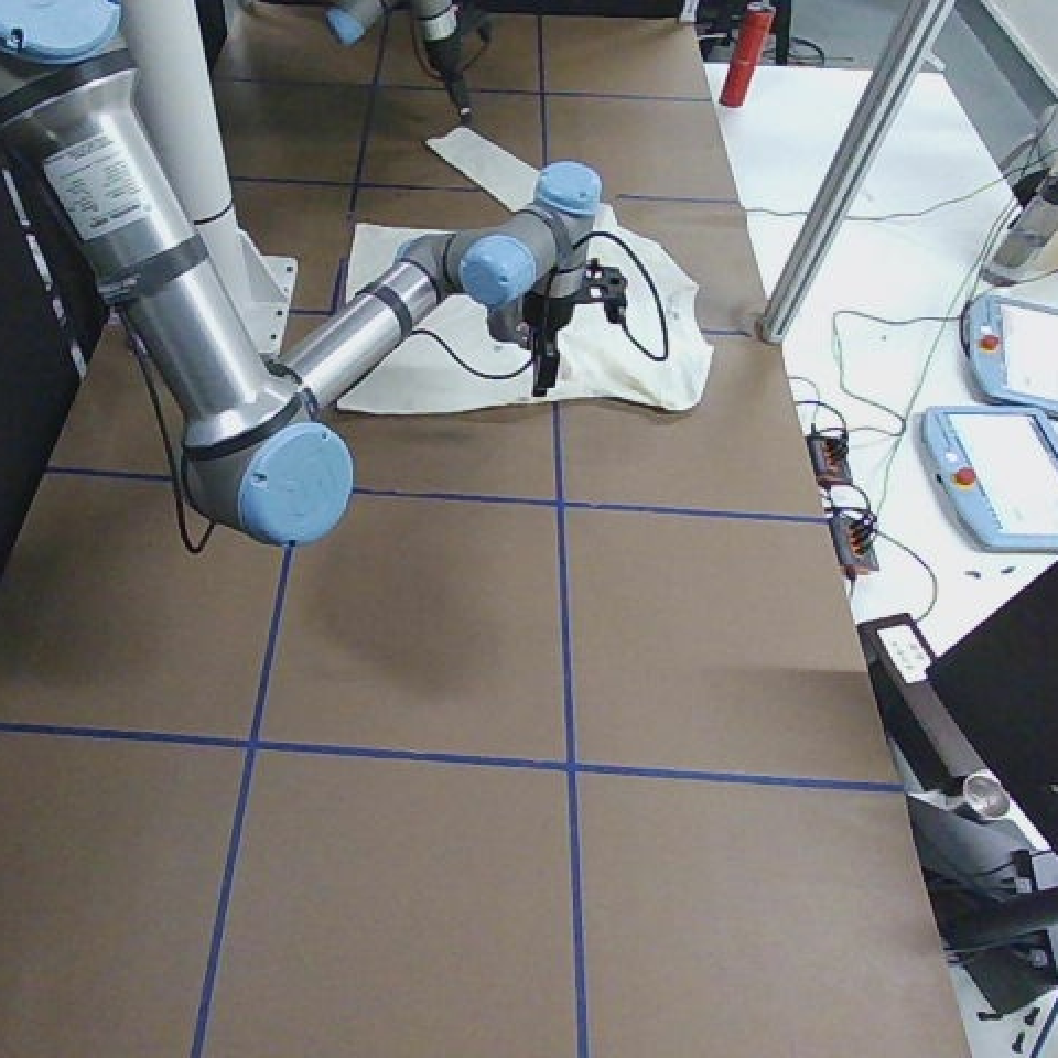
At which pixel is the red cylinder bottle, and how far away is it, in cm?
(752, 34), 194.8 cm
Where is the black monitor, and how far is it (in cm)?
(1034, 684), 86.3 cm
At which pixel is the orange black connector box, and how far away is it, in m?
(827, 452), 1.380 m
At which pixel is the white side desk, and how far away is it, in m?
(871, 325), 1.618 m
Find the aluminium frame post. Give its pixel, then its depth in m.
(904, 54), 1.035 m
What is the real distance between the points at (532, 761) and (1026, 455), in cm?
106.8
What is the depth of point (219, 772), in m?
1.004
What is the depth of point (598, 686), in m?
1.068
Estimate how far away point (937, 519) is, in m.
1.352
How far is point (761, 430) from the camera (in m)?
1.321
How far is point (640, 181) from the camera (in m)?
1.724
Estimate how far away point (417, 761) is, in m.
1.010
